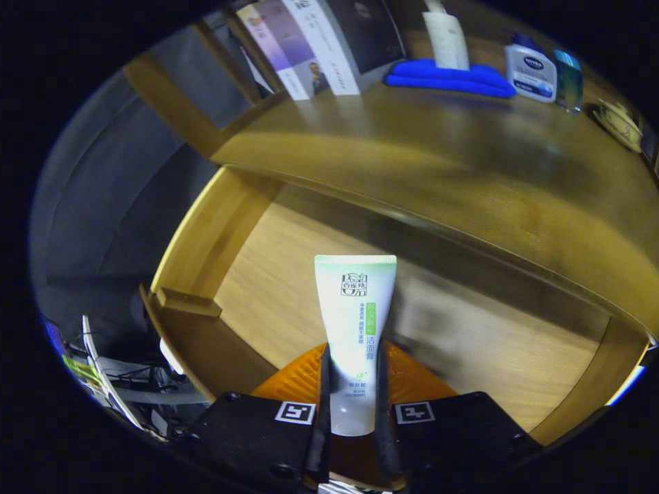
(1) closest to cam between the white tube at (355,322) and the point at (236,197)?
Solution: white tube at (355,322)
(2) Find the depth of the point at (493,359). [cm] Number only.
Solution: 15.2
(3) Need to know the nearer one: the point at (250,265) or the point at (303,406).
Solution: point at (303,406)
(4) ok so the point at (228,195) and the point at (487,302), which one is further away from the camera in this shot
Solution: point at (228,195)
(5) I'd like the distance from the camera to the point at (216,287). [cm] Number only.
Solution: 29.3
(6) How far is the point at (303,406) located from the white tube at (355,322) (cm)? Number only.
Solution: 6.6
